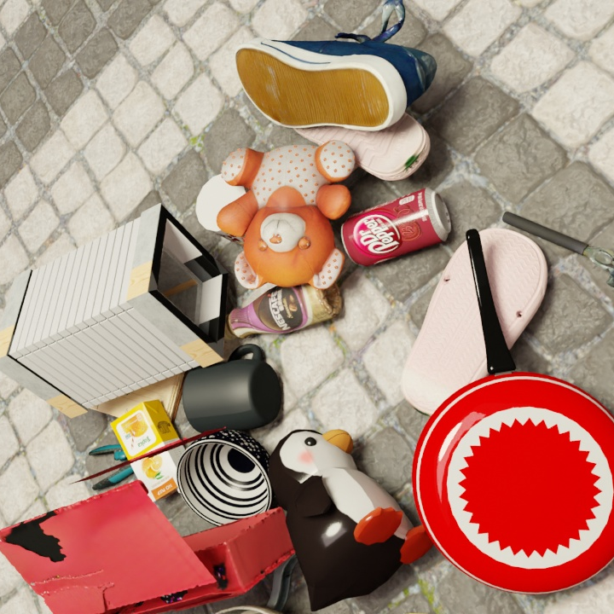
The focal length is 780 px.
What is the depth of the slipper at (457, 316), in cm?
82.8
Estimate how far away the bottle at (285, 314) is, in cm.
96.2
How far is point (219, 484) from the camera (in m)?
0.90
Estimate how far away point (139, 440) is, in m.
0.99
